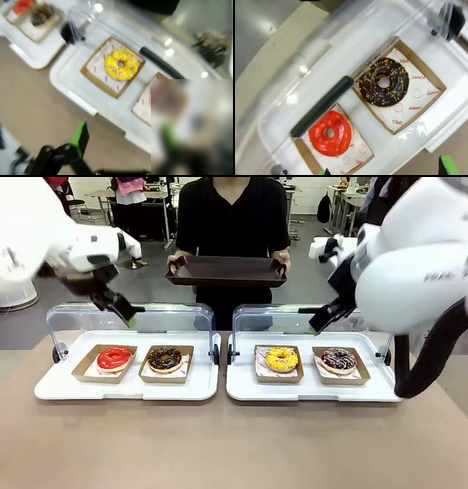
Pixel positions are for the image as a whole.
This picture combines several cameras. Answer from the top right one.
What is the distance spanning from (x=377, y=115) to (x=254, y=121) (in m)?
0.280

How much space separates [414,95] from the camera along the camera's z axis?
367 millimetres

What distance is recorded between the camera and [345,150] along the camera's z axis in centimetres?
34.5

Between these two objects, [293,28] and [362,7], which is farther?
[293,28]

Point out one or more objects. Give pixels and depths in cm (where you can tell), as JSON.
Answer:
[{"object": "chocolate donut", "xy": [383, 81], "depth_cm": 37.2}, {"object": "black handle", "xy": [321, 107]}, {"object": "red donut", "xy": [330, 132], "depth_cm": 36.0}]

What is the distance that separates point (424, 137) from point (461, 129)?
3.48 inches

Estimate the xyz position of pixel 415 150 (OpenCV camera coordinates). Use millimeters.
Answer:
(119, 116, 342)

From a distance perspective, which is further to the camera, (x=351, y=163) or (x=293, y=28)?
(x=293, y=28)

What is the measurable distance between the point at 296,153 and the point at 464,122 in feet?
1.157

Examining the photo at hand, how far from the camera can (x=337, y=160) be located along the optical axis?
0.356 metres

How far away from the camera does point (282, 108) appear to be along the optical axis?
0.403m

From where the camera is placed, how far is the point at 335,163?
35.5 cm

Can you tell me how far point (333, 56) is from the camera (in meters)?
0.398

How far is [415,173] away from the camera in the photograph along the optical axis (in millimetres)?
348

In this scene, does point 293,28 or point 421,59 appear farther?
point 293,28

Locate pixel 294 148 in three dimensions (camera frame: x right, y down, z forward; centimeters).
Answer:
(-11.7, 12.1, 37.4)

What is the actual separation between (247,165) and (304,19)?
1237 millimetres

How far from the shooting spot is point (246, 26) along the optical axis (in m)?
1.513
